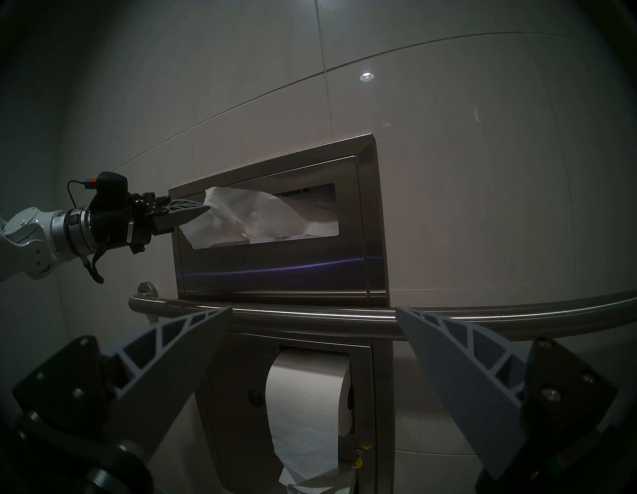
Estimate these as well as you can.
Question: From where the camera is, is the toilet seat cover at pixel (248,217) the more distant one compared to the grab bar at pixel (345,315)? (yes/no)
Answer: Yes.

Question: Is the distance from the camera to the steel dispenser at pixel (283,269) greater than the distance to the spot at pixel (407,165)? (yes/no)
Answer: Yes.

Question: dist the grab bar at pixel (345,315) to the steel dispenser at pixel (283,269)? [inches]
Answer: Close to 5.7 inches.

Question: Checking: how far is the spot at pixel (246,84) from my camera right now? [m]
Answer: 0.411 metres from the camera.

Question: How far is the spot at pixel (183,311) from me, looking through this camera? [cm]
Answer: Looks like 40.7 centimetres.

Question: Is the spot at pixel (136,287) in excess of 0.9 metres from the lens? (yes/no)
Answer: No.

